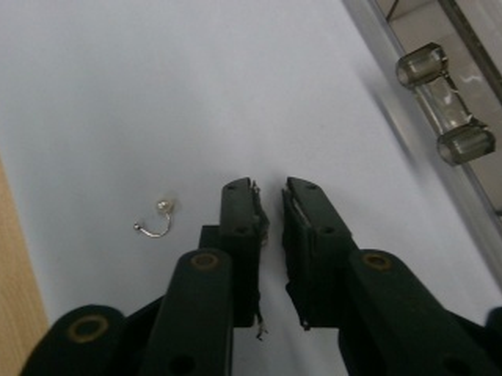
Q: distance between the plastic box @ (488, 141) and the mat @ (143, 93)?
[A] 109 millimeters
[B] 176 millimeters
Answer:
A
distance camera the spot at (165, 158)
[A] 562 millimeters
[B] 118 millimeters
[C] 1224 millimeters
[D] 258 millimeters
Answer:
B
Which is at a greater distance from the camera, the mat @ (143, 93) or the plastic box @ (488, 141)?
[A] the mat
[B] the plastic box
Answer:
A
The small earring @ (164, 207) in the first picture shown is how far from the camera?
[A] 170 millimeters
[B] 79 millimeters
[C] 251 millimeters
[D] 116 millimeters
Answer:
D
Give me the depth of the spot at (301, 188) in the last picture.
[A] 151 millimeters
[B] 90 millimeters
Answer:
B
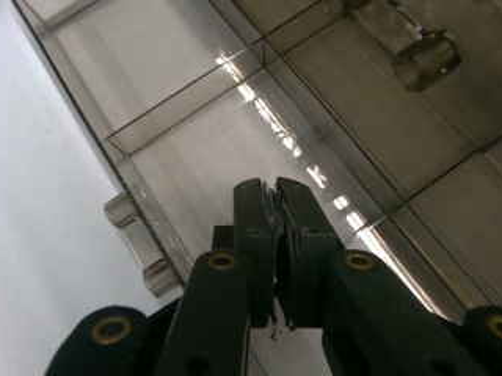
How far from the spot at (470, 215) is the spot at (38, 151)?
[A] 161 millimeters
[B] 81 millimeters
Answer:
A
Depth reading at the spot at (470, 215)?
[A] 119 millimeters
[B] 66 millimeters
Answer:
A
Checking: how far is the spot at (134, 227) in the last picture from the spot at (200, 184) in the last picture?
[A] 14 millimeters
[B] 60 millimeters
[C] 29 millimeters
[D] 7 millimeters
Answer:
C
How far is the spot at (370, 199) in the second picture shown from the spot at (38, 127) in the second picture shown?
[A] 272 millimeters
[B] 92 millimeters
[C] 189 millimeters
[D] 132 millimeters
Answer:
D
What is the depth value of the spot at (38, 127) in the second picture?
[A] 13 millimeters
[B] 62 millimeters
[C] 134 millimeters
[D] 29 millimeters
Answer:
C
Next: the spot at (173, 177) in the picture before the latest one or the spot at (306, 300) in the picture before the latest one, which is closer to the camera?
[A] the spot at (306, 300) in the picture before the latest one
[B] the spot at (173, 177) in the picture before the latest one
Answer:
A
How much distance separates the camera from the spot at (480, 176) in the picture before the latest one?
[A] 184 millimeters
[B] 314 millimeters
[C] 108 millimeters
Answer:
C
